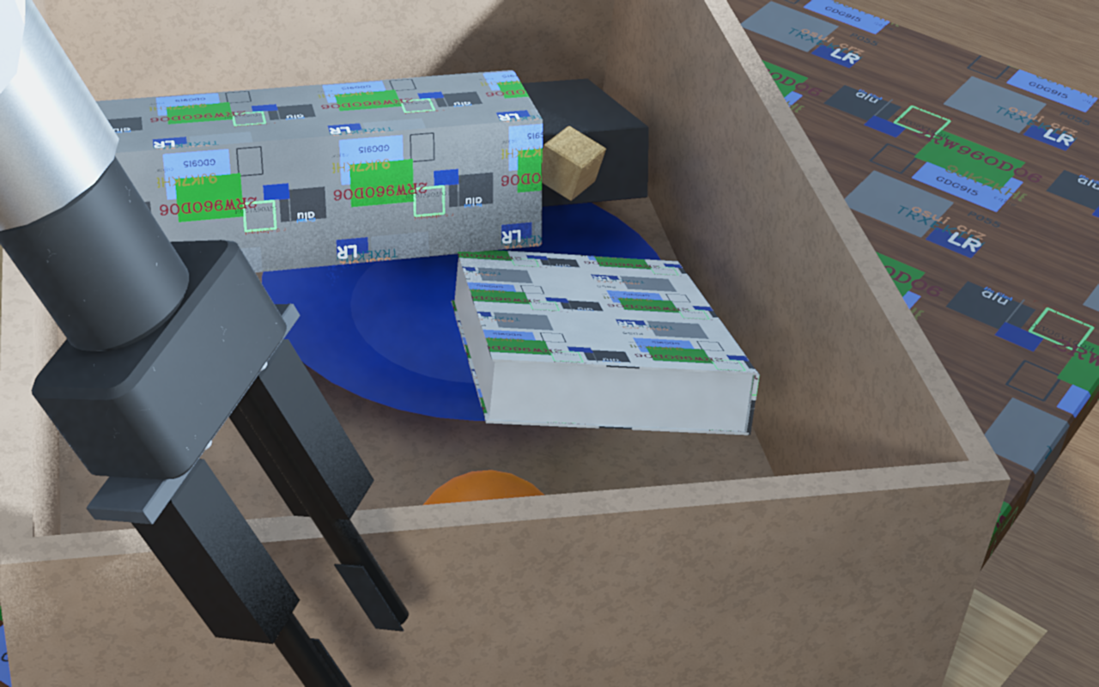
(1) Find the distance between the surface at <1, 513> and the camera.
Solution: Roughly 686 millimeters from the viewpoint.
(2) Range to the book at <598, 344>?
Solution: Close to 819 millimeters.
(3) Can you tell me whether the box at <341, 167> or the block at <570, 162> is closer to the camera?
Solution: The box, by the look of it.
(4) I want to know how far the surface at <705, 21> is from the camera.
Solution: Looks like 1064 millimeters.
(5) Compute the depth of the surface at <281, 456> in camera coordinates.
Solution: That's 602 millimeters.
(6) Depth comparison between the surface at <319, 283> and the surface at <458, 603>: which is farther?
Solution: Probably the surface at <319, 283>.
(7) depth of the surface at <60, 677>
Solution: Roughly 709 millimeters.
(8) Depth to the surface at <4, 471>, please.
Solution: Roughly 704 millimeters from the viewpoint.
